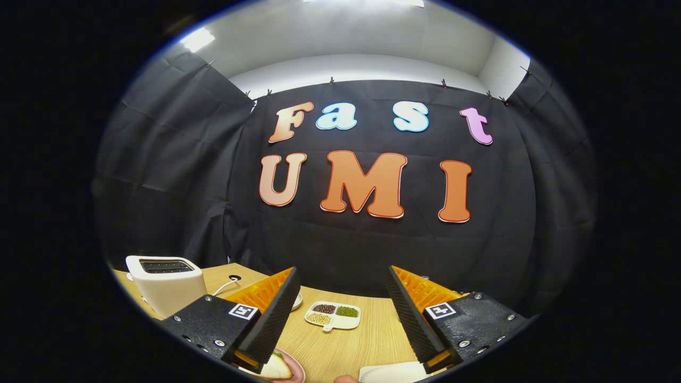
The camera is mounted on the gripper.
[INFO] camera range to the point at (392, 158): 73.3 centimeters
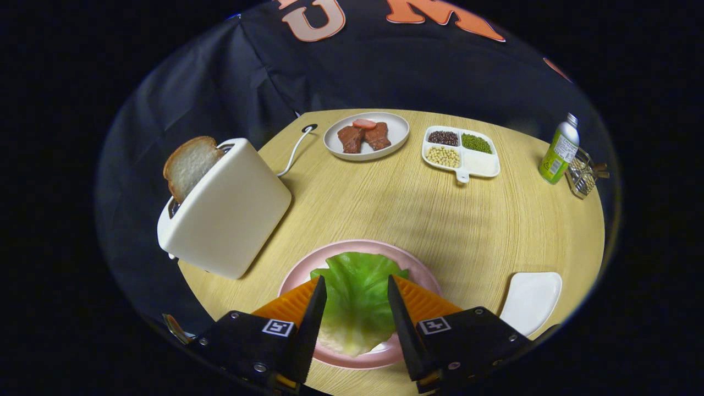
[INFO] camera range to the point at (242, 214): 22.4 centimeters
